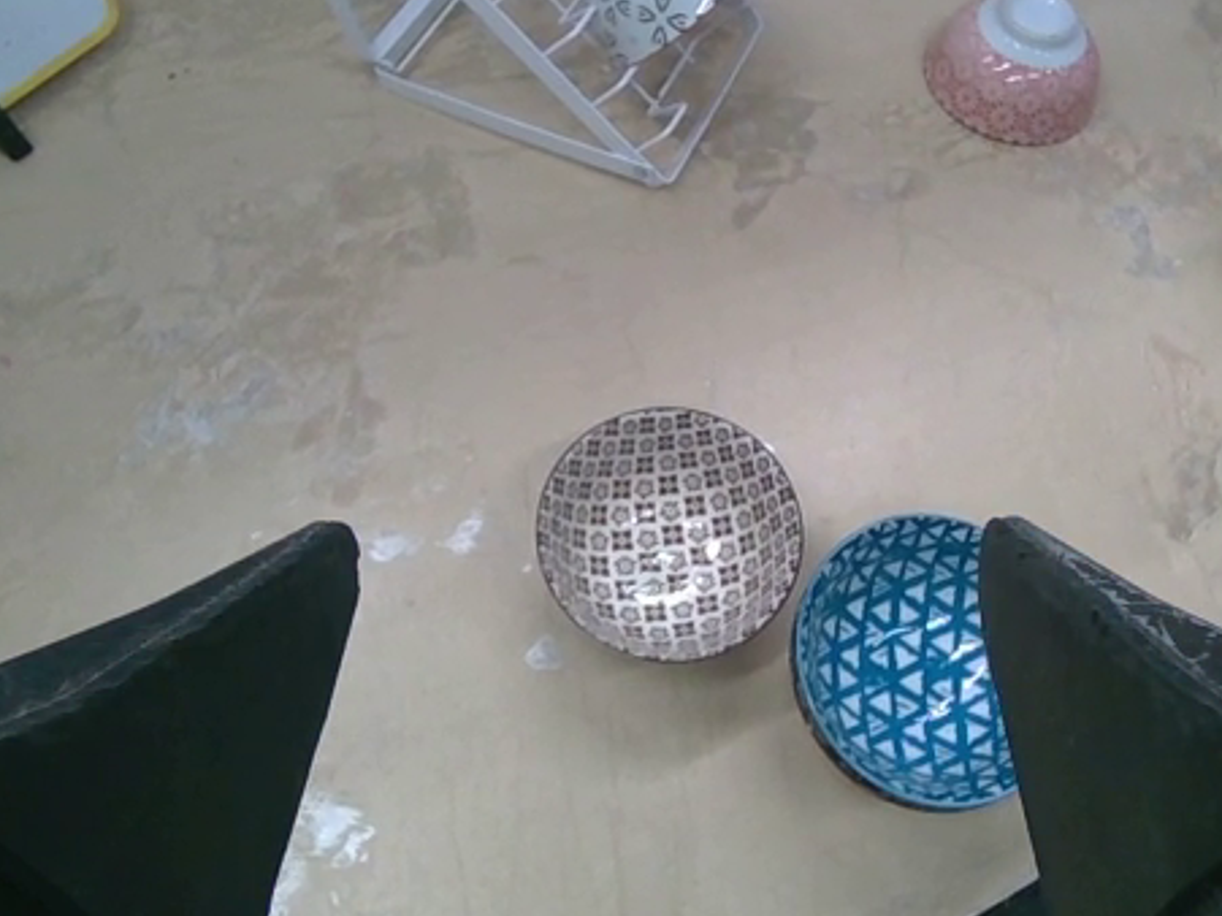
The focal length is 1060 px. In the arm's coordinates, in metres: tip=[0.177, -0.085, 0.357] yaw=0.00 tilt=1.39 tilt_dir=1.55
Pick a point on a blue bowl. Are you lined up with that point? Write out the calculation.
Blue bowl: pixel (892, 684)
Spot straight below the gripper: (617, 858)
Gap right in the picture ≈ 0.117 m
Gap up in the picture ≈ 0.068 m
Picture right, in the arm's axes = (cos(yaw), sin(yaw)) = (cos(0.00), sin(0.00)) = (1.000, 0.000)
Picture up, in the arm's axes = (-sin(yaw), cos(yaw)) = (0.000, 1.000)
Move = gap right × picture right + gap up × picture up = 0.117 × (1.000, 0.000) + 0.068 × (0.000, 1.000) = (0.117, 0.068) m
New position = tip + move = (0.177, -0.085) + (0.117, 0.068) = (0.294, -0.017) m
Distance to move = √(0.117² + 0.068²) = 0.135 m
Lined up (within 0.02 m)? 0.135 ≥ 0.02, so no
